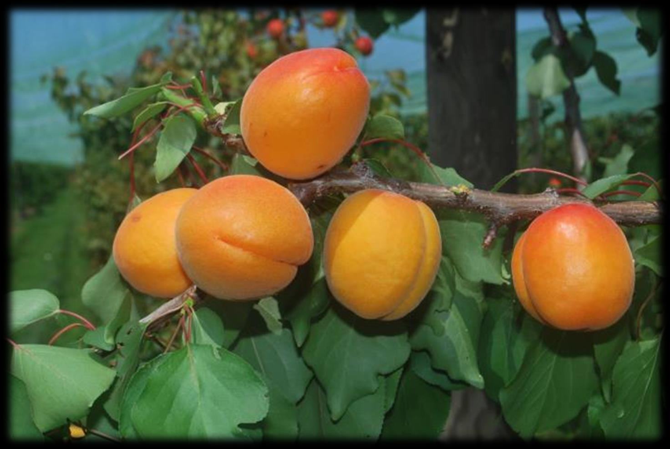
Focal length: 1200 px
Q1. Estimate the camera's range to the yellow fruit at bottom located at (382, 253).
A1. The range from the camera to the yellow fruit at bottom located at (382, 253) is 47.8 cm.

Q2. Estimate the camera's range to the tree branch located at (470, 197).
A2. The range from the camera to the tree branch located at (470, 197) is 51.1 cm.

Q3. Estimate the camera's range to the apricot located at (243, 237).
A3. The range from the camera to the apricot located at (243, 237) is 46.4 cm.

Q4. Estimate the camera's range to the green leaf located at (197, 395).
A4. The range from the camera to the green leaf located at (197, 395) is 47.3 cm.

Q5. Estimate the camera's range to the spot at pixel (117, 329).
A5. The range from the camera to the spot at pixel (117, 329) is 51.3 cm.

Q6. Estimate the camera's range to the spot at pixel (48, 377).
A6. The range from the camera to the spot at pixel (48, 377) is 49.9 cm.

